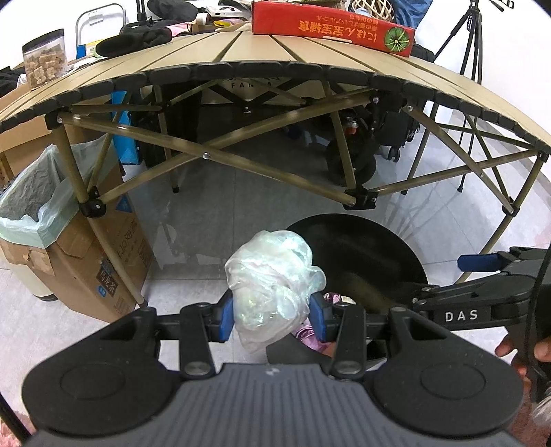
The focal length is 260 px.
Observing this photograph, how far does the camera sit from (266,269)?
131 millimetres

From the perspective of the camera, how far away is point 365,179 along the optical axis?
2.783ft

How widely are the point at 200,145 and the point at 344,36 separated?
0.377 meters

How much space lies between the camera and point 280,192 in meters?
0.850

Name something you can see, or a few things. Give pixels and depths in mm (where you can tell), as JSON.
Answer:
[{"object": "folding camp table", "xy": [293, 66], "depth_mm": 145}, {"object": "round black bin", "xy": [378, 248], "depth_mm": 380}, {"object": "green liner", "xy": [52, 207]}, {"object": "tripod", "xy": [479, 46]}, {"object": "crumpled clear plastic bag", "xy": [273, 278]}, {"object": "red box", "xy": [330, 27], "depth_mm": 370}]

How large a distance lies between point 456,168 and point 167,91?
710mm

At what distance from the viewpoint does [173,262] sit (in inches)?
24.96

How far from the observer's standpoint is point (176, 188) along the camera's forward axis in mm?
812

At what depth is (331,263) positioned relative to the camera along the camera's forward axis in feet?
1.430

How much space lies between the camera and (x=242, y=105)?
725 millimetres

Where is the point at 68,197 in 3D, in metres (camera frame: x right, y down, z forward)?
(-0.305, -0.050, 0.288)

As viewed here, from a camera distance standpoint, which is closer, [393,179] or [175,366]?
[175,366]

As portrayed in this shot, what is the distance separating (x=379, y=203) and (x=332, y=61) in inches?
29.53

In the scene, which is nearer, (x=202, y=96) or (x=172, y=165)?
(x=172, y=165)

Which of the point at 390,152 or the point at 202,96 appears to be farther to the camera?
the point at 390,152

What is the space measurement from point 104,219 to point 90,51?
45.4cm

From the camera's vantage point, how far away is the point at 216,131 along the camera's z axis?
3.717 ft

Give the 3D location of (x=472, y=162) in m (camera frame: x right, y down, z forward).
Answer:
(0.295, -0.101, 0.290)
